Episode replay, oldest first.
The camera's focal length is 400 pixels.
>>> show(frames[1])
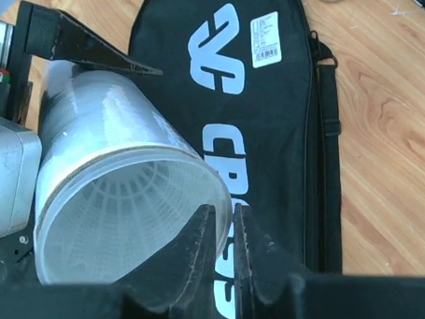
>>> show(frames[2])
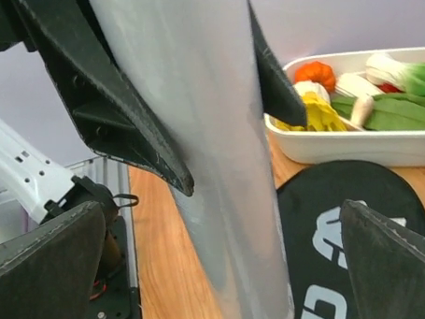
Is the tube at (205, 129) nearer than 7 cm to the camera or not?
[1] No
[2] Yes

1

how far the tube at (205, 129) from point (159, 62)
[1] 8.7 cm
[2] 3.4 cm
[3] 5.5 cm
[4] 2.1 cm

2

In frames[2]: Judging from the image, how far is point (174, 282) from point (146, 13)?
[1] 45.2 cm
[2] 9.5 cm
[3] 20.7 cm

1

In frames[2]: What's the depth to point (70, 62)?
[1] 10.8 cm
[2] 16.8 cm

2

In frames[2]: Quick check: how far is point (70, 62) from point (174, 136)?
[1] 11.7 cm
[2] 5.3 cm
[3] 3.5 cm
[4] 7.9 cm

2

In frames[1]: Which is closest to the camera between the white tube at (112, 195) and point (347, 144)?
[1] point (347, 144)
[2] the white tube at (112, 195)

2

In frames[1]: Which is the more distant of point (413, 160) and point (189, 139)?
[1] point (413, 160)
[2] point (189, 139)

2

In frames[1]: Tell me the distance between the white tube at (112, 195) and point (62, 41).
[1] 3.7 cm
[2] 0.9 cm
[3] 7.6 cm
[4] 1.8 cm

3

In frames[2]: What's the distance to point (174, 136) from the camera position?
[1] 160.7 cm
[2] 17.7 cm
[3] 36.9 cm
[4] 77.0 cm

2

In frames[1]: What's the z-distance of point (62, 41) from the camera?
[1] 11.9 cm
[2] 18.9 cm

2

